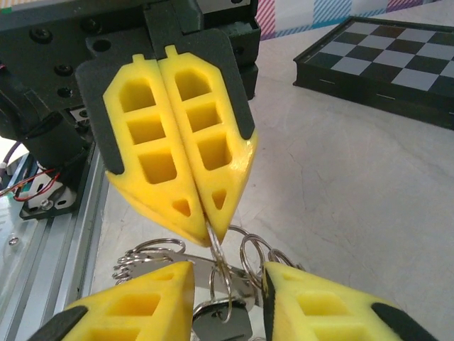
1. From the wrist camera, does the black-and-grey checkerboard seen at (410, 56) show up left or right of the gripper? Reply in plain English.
Right, judging by the image.
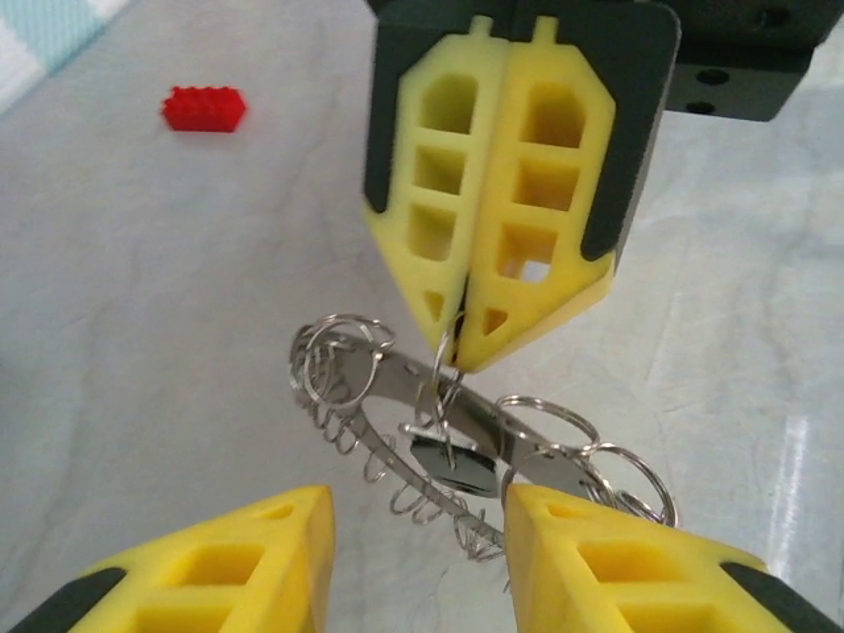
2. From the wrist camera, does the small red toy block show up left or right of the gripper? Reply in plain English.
Left, judging by the image.
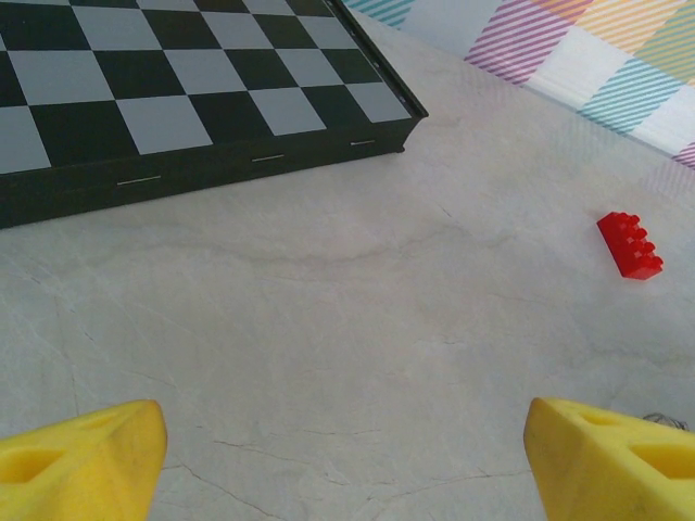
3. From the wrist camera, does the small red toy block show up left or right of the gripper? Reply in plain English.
Right, judging by the image.
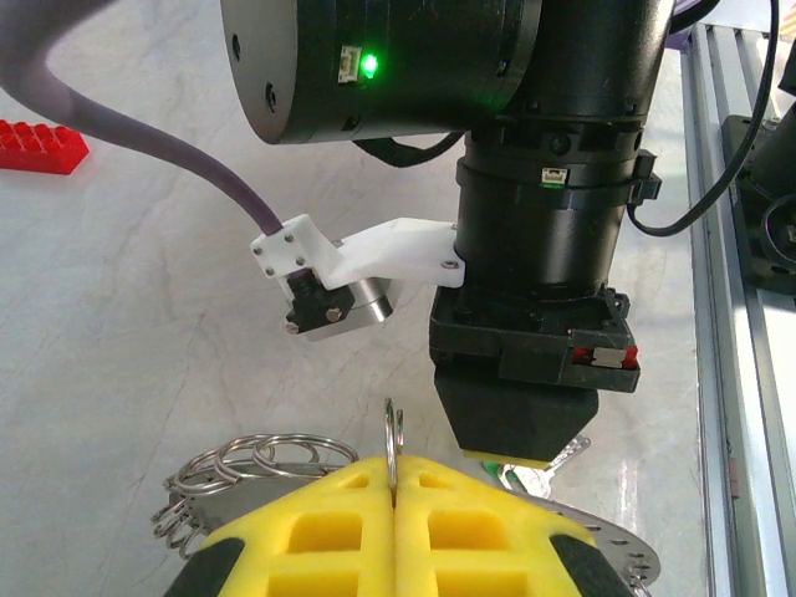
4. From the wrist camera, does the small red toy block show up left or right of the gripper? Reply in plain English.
Left, judging by the image.
